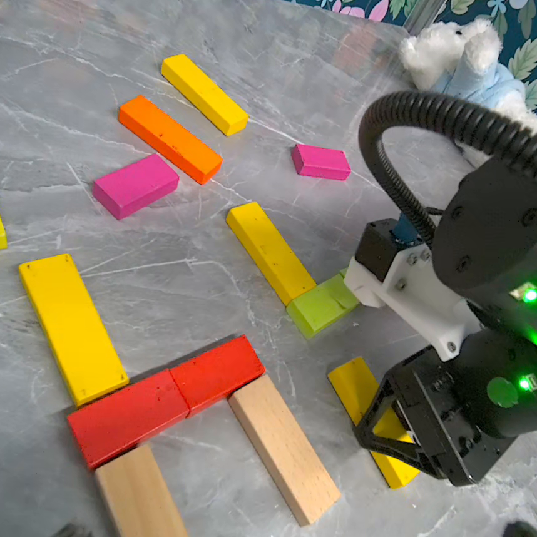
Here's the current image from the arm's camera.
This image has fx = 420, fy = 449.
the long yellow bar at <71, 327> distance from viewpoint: 0.251 m
